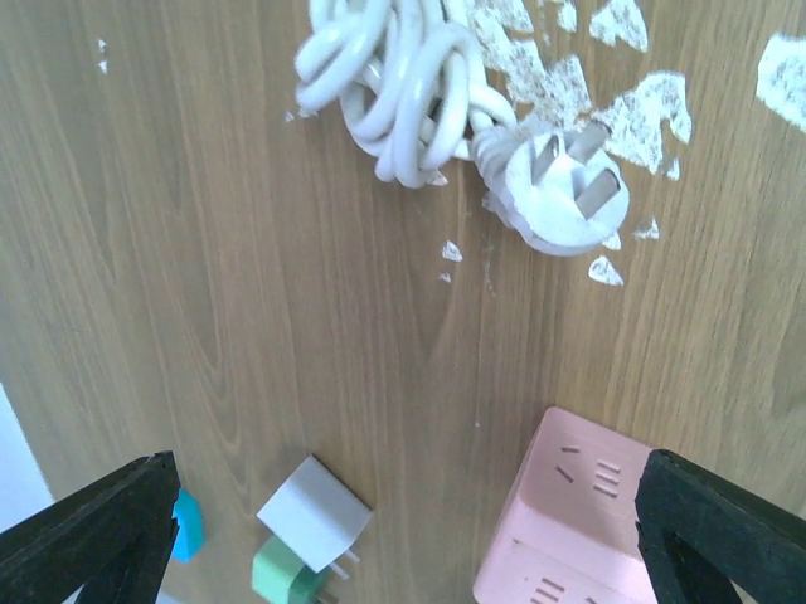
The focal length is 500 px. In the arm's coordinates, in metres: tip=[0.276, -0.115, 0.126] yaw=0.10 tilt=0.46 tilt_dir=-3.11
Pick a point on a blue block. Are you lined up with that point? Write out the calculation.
Blue block: pixel (187, 522)
Going straight down, the gripper lands at: (537, 285)
Error right in the image ≈ -0.247 m
Error up in the image ≈ -0.235 m
Image right, in the arm's axes = (cos(yaw), sin(yaw)) = (cos(0.10), sin(0.10)) = (0.995, 0.100)
Image up, in the arm's axes = (-sin(yaw), cos(yaw)) = (-0.100, 0.995)
Move = error right * image right + error up * image up = -0.247 * (0.995, 0.100) + (-0.235) * (-0.100, 0.995) = (-0.222, -0.259) m
Target = tip + move = (0.276, -0.115) + (-0.222, -0.259) = (0.054, -0.374) m
Distance to move = sqrt((-0.222)^2 + (-0.259)^2) = 0.341 m
Lined up (within 0.02 m)? 0.341 >= 0.02, so no
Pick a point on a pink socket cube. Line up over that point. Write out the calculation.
Pink socket cube: pixel (582, 529)
Going straight down, the gripper lands at: (537, 285)
Error right in the image ≈ 0.031 m
Error up in the image ≈ -0.057 m
Image right, in the arm's axes = (cos(yaw), sin(yaw)) = (cos(0.10), sin(0.10)) = (0.995, 0.100)
Image up, in the arm's axes = (-sin(yaw), cos(yaw)) = (-0.100, 0.995)
Move = error right * image right + error up * image up = 0.031 * (0.995, 0.100) + (-0.057) * (-0.100, 0.995) = (0.037, -0.054) m
Target = tip + move = (0.276, -0.115) + (0.037, -0.054) = (0.313, -0.169) m
Distance to move = sqrt(0.037^2 + (-0.054)^2) = 0.065 m
Already lined up (within 0.02 m)? 0.065 >= 0.02, so no
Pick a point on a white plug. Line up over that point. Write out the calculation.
White plug: pixel (554, 191)
Going straight down, the gripper lands at: (537, 285)
Error right in the image ≈ 0.010 m
Error up in the image ≈ 0.044 m
Image right, in the arm's axes = (cos(yaw), sin(yaw)) = (cos(0.10), sin(0.10)) = (0.995, 0.100)
Image up, in the arm's axes = (-sin(yaw), cos(yaw)) = (-0.100, 0.995)
Move = error right * image right + error up * image up = 0.010 * (0.995, 0.100) + 0.044 * (-0.100, 0.995) = (0.006, 0.045) m
Target = tip + move = (0.276, -0.115) + (0.006, 0.045) = (0.282, -0.070) m
Distance to move = sqrt(0.006^2 + 0.045^2) = 0.045 m
Already lined up (within 0.02 m)? 0.045 >= 0.02, so no
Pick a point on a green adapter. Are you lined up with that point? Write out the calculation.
Green adapter: pixel (280, 574)
Going straight down, the gripper lands at: (537, 285)
Error right in the image ≈ -0.139 m
Error up in the image ≈ -0.212 m
Image right, in the arm's axes = (cos(yaw), sin(yaw)) = (cos(0.10), sin(0.10)) = (0.995, 0.100)
Image up, in the arm's axes = (-sin(yaw), cos(yaw)) = (-0.100, 0.995)
Move = error right * image right + error up * image up = -0.139 * (0.995, 0.100) + (-0.212) * (-0.100, 0.995) = (-0.117, -0.225) m
Target = tip + move = (0.276, -0.115) + (-0.117, -0.225) = (0.159, -0.340) m
Distance to move = sqrt((-0.117)^2 + (-0.225)^2) = 0.254 m
Lined up (within 0.02 m)? 0.254 >= 0.02, so no
